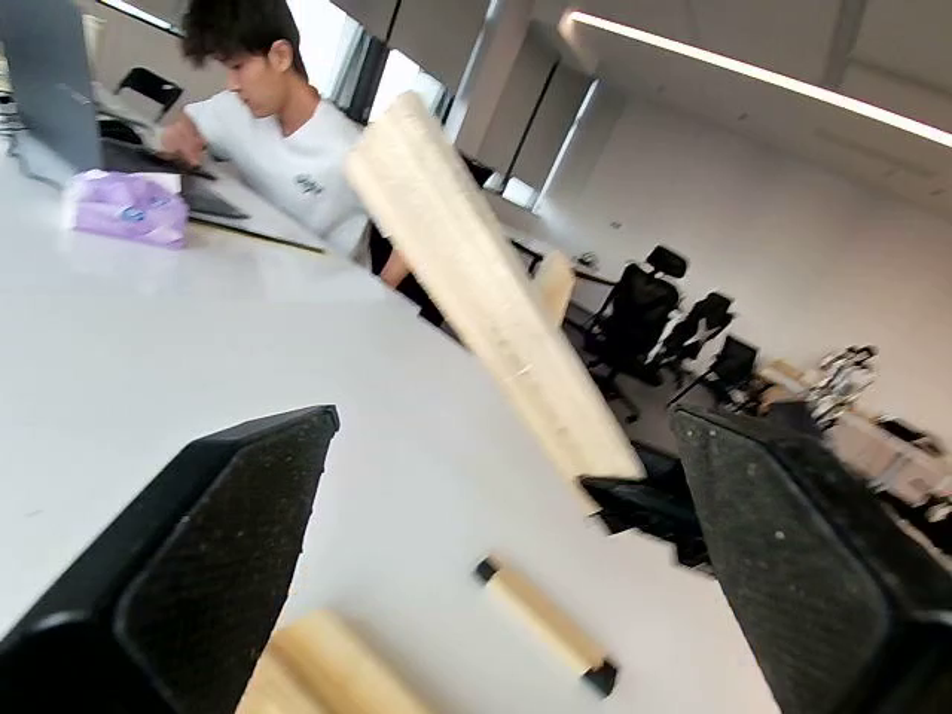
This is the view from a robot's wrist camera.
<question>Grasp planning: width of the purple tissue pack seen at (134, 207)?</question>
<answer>8.2 cm</answer>
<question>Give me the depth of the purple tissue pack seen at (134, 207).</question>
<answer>57.1 cm</answer>
